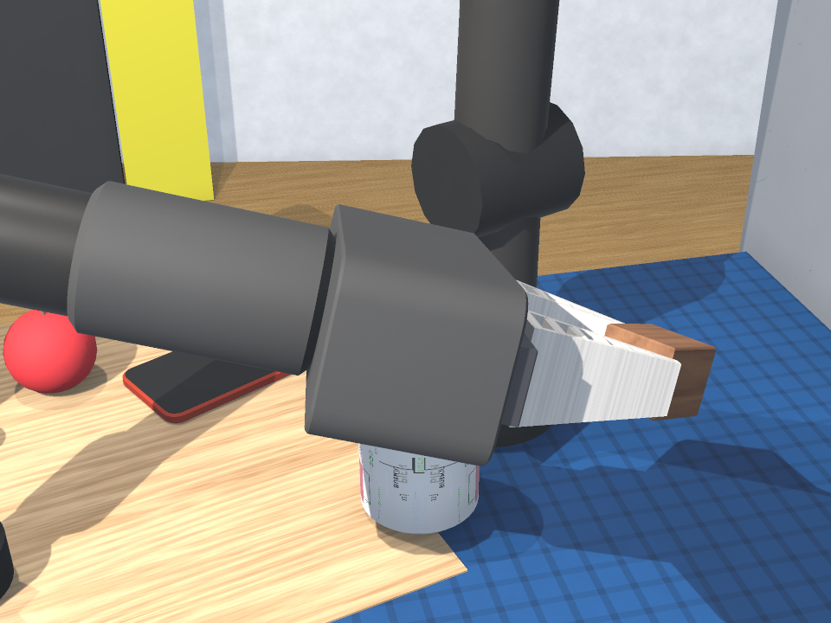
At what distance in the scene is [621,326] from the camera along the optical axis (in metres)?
0.378

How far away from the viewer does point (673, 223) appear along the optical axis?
9.354 ft

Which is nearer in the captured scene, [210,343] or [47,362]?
[210,343]

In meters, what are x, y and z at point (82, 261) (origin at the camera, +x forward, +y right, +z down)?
(0.334, -0.098, -0.015)

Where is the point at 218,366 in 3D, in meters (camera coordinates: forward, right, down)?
(0.825, -0.144, 0.040)

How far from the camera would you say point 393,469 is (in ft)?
2.130

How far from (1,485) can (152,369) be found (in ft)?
0.468

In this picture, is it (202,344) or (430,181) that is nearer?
(202,344)

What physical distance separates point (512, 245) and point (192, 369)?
0.877 feet

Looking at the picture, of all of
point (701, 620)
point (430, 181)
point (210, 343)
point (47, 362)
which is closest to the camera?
point (210, 343)

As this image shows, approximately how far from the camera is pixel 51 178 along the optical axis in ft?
9.494

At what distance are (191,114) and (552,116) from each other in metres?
2.299

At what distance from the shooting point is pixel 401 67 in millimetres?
3092

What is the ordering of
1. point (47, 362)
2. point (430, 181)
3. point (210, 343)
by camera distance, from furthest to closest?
1. point (47, 362)
2. point (430, 181)
3. point (210, 343)

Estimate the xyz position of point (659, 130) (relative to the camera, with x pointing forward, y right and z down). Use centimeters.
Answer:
(319.8, 69.1, -51.4)

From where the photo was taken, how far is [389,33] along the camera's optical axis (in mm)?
3044

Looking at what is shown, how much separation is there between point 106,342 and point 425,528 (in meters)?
0.336

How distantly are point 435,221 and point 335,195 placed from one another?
2.339 metres

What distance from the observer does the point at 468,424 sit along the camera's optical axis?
1.032ft

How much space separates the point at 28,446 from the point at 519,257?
352 mm

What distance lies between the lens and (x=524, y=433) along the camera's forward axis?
74.8 cm

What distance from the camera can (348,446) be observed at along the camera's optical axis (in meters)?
0.754

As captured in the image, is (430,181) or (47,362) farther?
(47,362)
